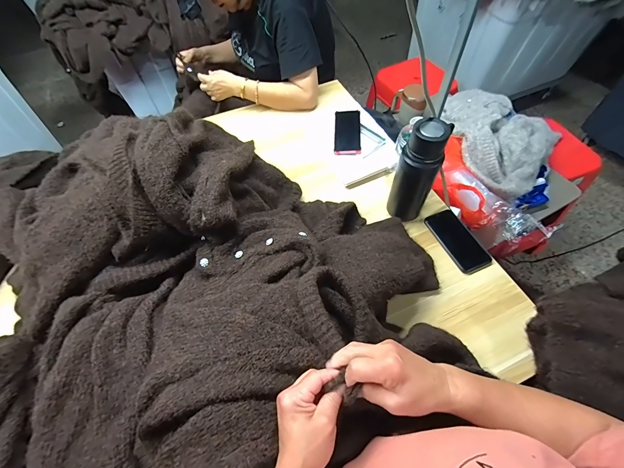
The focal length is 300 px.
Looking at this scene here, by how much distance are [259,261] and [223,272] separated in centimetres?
6.7

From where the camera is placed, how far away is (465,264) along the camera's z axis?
71.7cm

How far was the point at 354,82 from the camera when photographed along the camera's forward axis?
2.063 m

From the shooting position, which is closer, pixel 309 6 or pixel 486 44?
pixel 309 6

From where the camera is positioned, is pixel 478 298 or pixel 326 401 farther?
pixel 478 298

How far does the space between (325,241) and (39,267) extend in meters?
0.496

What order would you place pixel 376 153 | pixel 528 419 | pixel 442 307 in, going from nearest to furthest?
pixel 528 419, pixel 442 307, pixel 376 153

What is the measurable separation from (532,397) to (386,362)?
0.167 metres

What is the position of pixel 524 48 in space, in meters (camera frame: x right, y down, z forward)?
(1.069, -0.931, 1.511)

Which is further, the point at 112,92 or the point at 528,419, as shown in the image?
the point at 112,92

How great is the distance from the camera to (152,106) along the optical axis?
134.3 centimetres

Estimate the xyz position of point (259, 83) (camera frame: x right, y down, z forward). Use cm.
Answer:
(-15.8, -45.0, 89.8)

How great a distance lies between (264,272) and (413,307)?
32.2cm

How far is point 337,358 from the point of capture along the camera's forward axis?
0.345 m

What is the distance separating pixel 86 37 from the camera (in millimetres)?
1045

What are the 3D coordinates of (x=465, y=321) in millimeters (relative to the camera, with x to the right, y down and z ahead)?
(306, 174, 600)

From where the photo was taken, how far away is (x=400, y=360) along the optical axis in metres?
0.303

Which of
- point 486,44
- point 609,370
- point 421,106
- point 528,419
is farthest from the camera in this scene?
point 486,44

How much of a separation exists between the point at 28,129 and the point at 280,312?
5.578ft

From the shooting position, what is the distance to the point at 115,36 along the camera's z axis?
1.066 meters

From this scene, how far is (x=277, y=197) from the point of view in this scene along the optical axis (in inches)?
28.31

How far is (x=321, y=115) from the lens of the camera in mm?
912

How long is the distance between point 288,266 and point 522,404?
0.345 meters
